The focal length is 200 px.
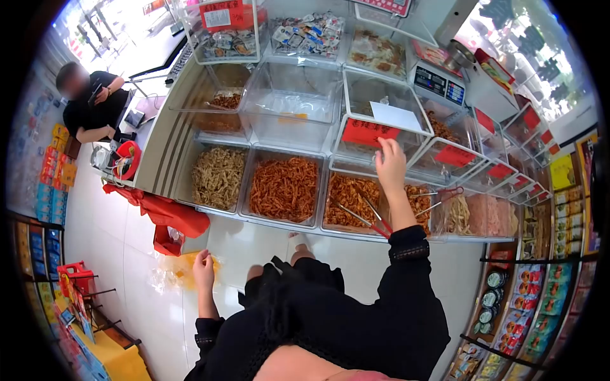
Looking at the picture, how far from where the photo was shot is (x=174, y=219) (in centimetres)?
76.5

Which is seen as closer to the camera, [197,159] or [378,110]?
[378,110]

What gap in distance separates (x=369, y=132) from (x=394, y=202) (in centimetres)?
23.2

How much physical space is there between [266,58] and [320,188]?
0.540 metres

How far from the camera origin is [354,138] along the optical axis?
23.37 inches

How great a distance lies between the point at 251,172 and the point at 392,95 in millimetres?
694

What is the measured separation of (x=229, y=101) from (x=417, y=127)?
2.510 feet

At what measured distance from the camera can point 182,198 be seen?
70.5 centimetres

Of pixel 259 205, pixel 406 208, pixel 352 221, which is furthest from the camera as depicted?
pixel 352 221

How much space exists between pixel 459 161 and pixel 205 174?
0.990 metres

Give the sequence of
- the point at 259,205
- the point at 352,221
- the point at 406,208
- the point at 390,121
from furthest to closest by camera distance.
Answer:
the point at 352,221
the point at 259,205
the point at 390,121
the point at 406,208

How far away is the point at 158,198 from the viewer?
670 mm

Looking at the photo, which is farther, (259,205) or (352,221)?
(352,221)

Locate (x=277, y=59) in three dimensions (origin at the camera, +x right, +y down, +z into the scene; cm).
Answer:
(-10.9, -47.5, 61.6)

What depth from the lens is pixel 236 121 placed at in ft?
2.444

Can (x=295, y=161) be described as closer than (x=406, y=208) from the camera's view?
No

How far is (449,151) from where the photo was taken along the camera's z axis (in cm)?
53.0

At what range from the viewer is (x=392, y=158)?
0.416 metres

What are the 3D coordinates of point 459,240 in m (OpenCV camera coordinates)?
(0.740, 0.257, 0.711)

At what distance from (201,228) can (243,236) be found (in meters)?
0.669

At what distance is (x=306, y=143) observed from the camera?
0.765 m

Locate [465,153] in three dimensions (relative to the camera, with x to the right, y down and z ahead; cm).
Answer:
(54.9, -11.6, 50.8)

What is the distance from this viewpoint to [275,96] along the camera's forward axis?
0.828 meters
